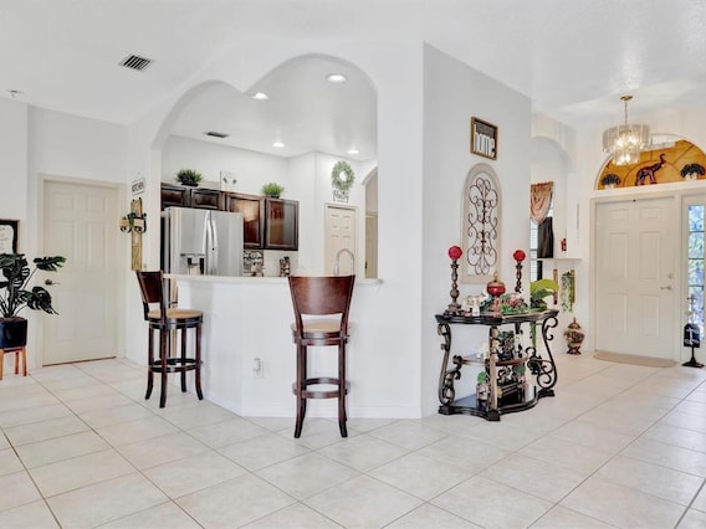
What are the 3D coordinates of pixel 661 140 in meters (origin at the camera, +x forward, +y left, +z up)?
(5.63, -3.64, 1.46)

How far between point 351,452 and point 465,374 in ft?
4.70

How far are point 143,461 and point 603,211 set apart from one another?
18.9 ft

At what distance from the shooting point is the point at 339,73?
13.7 feet

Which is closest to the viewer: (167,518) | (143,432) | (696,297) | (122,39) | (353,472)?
(167,518)

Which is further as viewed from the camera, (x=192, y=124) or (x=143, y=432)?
(x=192, y=124)

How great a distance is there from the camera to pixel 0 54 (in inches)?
156

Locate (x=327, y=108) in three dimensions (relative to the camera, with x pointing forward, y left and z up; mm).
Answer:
(5142, 269, 1658)

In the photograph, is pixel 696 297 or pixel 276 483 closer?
pixel 276 483

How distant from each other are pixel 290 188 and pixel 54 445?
5.19 meters

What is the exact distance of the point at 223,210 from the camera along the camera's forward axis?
6344mm

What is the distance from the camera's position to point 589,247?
6.15 meters

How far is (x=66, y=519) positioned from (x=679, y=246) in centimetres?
613

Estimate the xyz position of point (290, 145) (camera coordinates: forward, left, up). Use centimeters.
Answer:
(683, 88, 167)

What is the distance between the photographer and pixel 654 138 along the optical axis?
569 cm

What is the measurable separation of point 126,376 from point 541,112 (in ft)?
17.4

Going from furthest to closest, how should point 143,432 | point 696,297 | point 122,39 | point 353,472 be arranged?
point 696,297 > point 122,39 > point 143,432 > point 353,472

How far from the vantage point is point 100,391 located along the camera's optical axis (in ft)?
13.8

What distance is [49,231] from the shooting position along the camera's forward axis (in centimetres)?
531

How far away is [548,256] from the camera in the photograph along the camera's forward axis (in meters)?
6.49

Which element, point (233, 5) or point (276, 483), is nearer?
point (276, 483)

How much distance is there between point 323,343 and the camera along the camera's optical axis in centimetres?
305

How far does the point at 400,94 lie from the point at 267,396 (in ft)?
7.86
